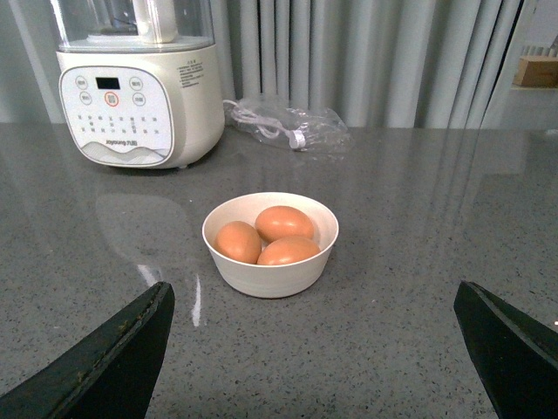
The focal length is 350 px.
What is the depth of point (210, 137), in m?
0.535
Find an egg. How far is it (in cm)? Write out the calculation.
Position in the image: (237, 242)
Opposite edges: (218, 231), (261, 250)
Apparent size = sqrt((261 - 218)^2 + (250 - 231)^2) = 47 px
Physical size: about 4.3 cm
Distance = focal length * physical size / apparent size = 350 * 4.3 / 47 = 32.0 cm
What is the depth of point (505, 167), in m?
0.539
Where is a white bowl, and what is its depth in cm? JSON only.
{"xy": [280, 281], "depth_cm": 27.2}
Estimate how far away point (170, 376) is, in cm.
23.1
